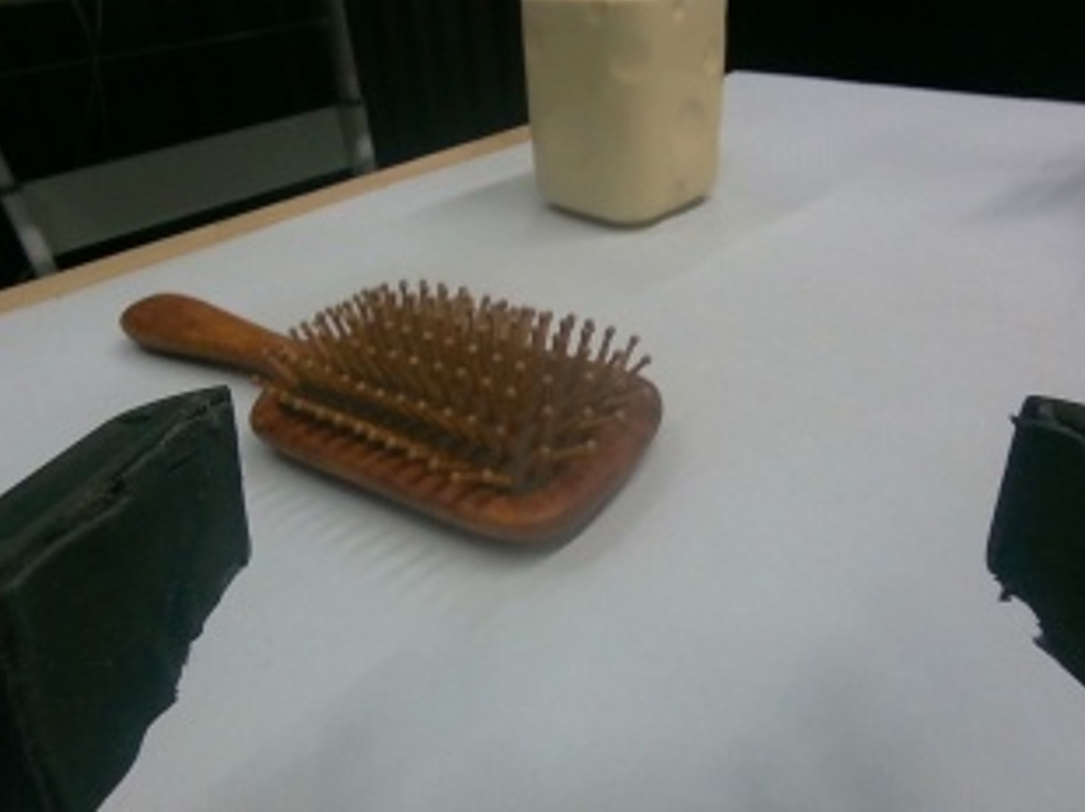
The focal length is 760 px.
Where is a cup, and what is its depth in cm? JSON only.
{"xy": [624, 33], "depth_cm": 34.6}
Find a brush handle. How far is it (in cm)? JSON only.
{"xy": [173, 323], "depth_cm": 31.1}
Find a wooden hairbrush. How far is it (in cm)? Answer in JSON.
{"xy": [460, 400], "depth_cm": 22.2}
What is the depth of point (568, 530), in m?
0.215
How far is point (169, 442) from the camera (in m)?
0.074
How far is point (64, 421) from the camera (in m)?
0.282
